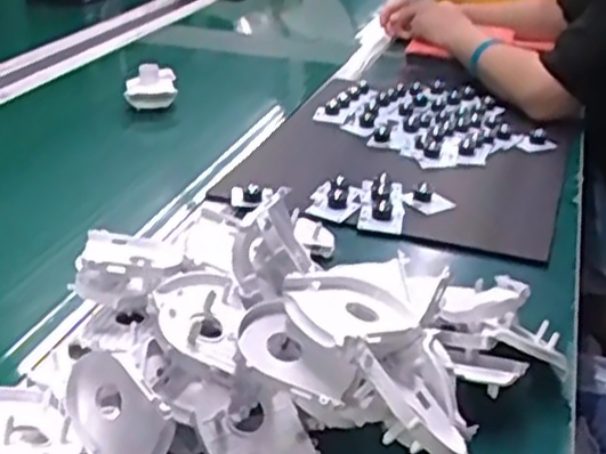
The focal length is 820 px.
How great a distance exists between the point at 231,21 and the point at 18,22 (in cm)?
49.8

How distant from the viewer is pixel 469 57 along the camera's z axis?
122.6 centimetres

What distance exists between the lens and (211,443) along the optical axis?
0.51m

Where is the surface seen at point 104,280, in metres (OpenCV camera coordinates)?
(-0.155, 0.041, 0.635)

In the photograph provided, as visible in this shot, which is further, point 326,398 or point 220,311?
point 220,311

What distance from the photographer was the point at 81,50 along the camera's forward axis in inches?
52.22

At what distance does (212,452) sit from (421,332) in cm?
15.5

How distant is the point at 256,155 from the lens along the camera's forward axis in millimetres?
959

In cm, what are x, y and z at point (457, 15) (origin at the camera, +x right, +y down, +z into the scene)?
(21.8, -30.1, 117.8)

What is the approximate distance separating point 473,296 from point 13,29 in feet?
4.07

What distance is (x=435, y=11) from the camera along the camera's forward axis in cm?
120.9

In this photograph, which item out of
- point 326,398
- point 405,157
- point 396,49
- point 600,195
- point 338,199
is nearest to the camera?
point 326,398

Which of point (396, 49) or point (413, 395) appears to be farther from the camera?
point (396, 49)

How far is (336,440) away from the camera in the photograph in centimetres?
53.3

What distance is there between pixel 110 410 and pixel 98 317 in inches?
5.19

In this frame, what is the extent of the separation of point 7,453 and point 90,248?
0.23 metres

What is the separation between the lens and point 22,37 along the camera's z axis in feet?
5.32

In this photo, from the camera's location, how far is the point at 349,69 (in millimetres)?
1274

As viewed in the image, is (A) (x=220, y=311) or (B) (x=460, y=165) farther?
(B) (x=460, y=165)

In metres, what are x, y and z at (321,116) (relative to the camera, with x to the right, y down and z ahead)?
(0.024, -0.145, 1.081)

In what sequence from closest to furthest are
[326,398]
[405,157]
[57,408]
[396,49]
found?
[326,398], [57,408], [405,157], [396,49]

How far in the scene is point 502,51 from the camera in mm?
1113

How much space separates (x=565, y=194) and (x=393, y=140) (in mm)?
214
